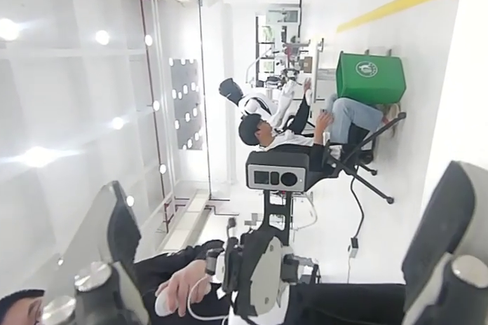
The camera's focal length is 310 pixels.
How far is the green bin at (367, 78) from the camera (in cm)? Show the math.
Actual span ≈ 49.2 cm
Opposite edges: (336, 76), (404, 82)
Apparent span = sqrt((404 - 336)^2 + (82 - 76)^2) = 68 px
Distance from the camera = focal length * actual span / apparent span = 310 * 49.2 / 68 = 224.3 cm
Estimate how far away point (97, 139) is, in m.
5.593
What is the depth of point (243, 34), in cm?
738.2
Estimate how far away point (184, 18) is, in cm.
740.6
